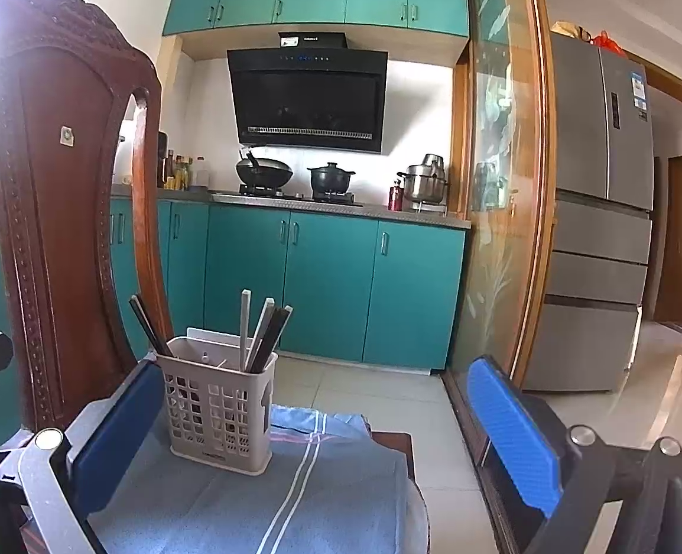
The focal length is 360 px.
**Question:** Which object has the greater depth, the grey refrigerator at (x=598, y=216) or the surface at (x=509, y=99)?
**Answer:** the grey refrigerator at (x=598, y=216)

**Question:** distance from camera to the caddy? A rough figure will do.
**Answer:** ~0.4 m

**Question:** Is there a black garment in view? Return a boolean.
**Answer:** false

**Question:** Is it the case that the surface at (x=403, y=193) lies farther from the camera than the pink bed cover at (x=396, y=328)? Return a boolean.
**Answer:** no pink bed cover in view

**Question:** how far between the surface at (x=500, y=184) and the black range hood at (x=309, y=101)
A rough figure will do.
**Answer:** ~1.2 m

